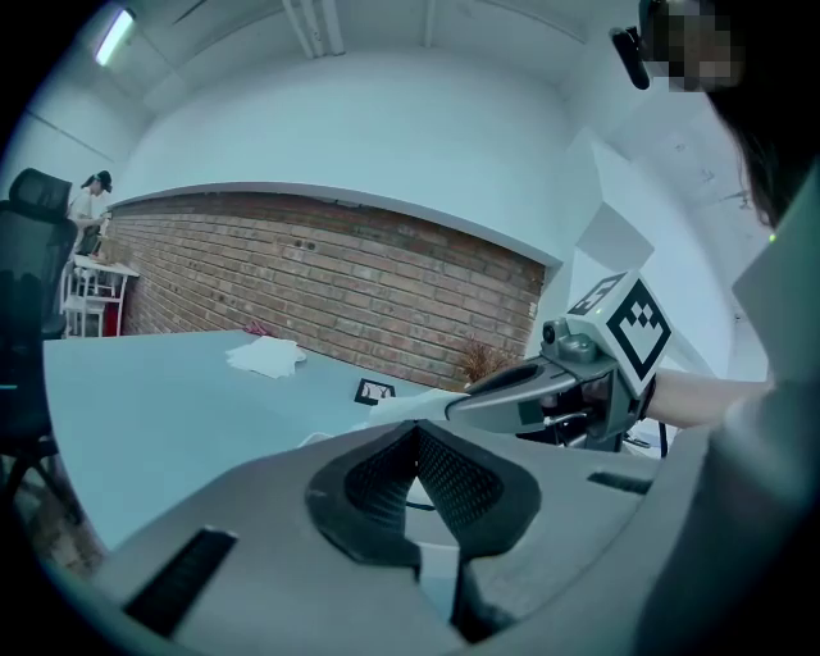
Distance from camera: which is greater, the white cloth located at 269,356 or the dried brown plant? The dried brown plant
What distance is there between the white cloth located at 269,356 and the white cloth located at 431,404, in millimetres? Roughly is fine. 564 mm
